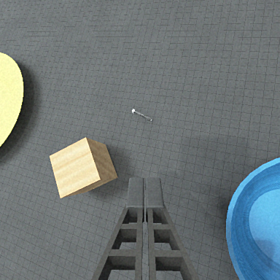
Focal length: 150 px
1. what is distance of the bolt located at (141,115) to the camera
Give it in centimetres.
17.0 cm
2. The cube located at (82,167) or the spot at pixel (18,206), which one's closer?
the cube located at (82,167)
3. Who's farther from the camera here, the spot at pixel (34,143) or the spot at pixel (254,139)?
the spot at pixel (34,143)
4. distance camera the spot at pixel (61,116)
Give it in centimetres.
19.9 cm
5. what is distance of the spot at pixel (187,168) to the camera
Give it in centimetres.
15.2 cm
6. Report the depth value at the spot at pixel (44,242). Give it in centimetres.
17.2 cm
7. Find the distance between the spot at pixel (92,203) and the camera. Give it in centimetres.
16.7 cm
